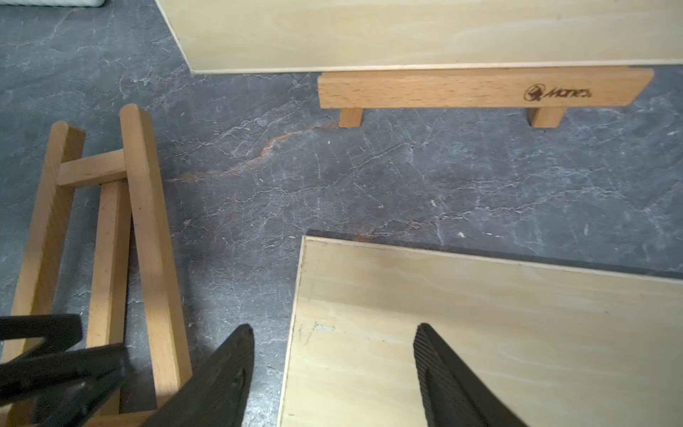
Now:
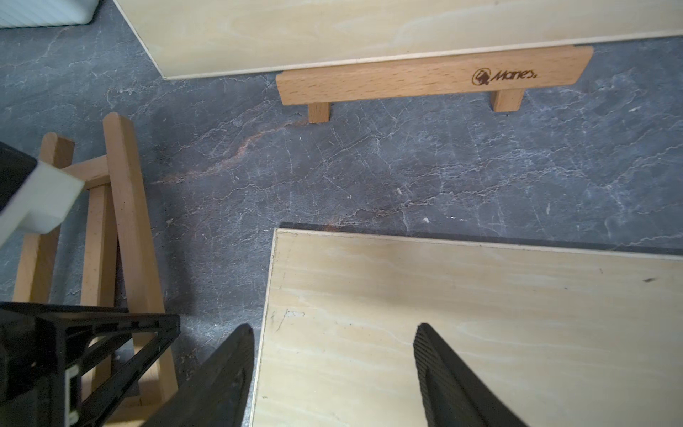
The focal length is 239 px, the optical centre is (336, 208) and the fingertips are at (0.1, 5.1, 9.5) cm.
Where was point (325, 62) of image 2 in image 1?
[368, 66]
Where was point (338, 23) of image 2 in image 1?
[391, 27]
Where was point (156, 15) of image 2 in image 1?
[193, 4]
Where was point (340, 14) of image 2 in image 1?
[394, 18]
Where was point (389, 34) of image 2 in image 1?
[442, 41]
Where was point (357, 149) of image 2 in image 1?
[389, 157]
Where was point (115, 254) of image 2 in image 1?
[127, 255]
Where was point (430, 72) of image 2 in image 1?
[483, 84]
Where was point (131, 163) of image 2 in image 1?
[150, 159]
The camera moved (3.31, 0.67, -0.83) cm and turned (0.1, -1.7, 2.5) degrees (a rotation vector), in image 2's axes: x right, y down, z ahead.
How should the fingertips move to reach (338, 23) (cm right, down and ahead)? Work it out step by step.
In image 1: (391, 27)
Lens distortion: small
Corrected for the turn = (391, 27) rotated by (-0.1, 1.7, -2.5) degrees = (390, 24)
Shift in x = 390 - 338 = 52 px
Pixels from centre = 390 - 336 = 54 px
Depth = (focal length × move right - pixels from centre × move ahead) / shift = (239 × 3.31 - 54 × (-0.83)) / 52 = (791.09 - (-44.82)) / 52 = 835.91 / 52 = 16.1 cm
Right of the camera ≈ 0.2 cm
Down from the camera ≈ -11.6 cm
Offset = (right, down, depth) - fingertips = (0.2, -11.6, 16.1) - (0.1, 5.1, 9.5) = (0.1, -16.7, 6.6) cm
Is that point where the fingertips would close? no
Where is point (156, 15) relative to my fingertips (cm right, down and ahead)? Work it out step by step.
In image 1: (193, 4)
Lens distortion: small
Corrected for the turn = (193, 4) rotated by (-0.1, 1.7, -2.5) degrees = (194, 14)
Shift in x = 194 - 156 = 38 px
Pixels from centre = 194 - 336 = -142 px
Depth = (focal length × move right - pixels from centre × move ahead) / shift = (239 × 3.31 - (-142) × (-0.83)) / 38 = (791.09 - 117.86) / 38 = 673.23 / 38 = 17.7 cm
Right of the camera ≈ -13.3 cm
Down from the camera ≈ -13.3 cm
Offset = (right, down, depth) - fingertips = (-13.3, -13.3, 17.7) - (0.1, 5.1, 9.5) = (-13.4, -18.4, 8.2) cm
Is that point where the fingertips would close? no
